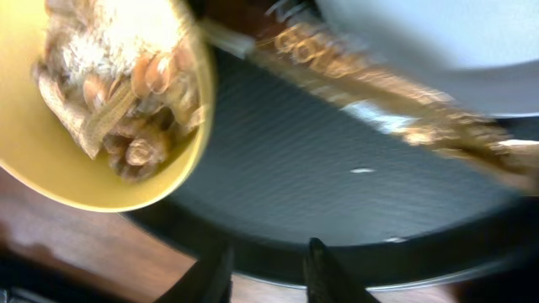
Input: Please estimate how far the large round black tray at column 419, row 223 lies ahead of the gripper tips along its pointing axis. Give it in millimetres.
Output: Around 64 mm.
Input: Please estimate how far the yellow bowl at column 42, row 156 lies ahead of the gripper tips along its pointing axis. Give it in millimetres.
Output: Around 51 mm.
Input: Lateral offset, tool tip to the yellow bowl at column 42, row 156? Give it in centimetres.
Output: Left by 11.4 cm.
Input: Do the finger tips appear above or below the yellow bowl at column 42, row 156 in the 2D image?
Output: Below.
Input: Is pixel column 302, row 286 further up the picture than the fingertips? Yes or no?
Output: No.
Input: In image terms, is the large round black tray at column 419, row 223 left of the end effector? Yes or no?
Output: No.
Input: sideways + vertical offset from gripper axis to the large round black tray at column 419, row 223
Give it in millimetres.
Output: Right by 95 mm; down by 40 mm.
